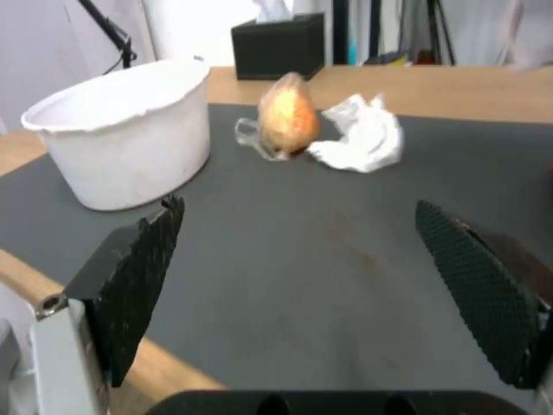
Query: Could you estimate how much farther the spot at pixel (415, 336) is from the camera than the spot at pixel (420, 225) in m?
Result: Relative to the camera, the spot at pixel (415, 336) is deeper than the spot at pixel (420, 225) by 0.074 metres.
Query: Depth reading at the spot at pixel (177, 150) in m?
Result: Looking through the camera, the spot at pixel (177, 150) is about 0.347 metres away.
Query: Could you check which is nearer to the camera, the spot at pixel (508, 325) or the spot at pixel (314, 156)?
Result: Weighing the spot at pixel (508, 325) against the spot at pixel (314, 156) for camera distance, the nearer is the spot at pixel (508, 325).
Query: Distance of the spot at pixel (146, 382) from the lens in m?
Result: The spot at pixel (146, 382) sits 0.198 metres from the camera.
